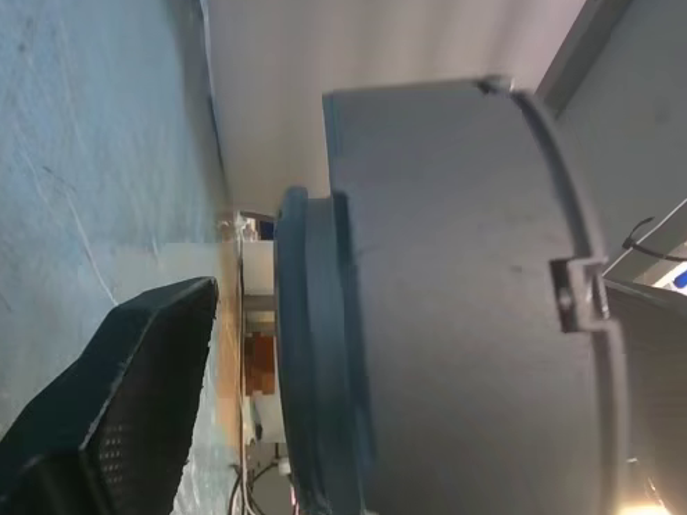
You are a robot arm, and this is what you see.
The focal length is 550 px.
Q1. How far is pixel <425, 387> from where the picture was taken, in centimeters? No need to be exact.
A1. 6

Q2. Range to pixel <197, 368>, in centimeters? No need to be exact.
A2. 10

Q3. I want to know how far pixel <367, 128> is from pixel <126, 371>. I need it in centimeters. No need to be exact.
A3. 4

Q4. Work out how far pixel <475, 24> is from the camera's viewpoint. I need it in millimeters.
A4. 646

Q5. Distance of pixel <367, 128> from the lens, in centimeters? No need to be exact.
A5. 7

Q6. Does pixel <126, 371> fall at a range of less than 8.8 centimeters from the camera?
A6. yep

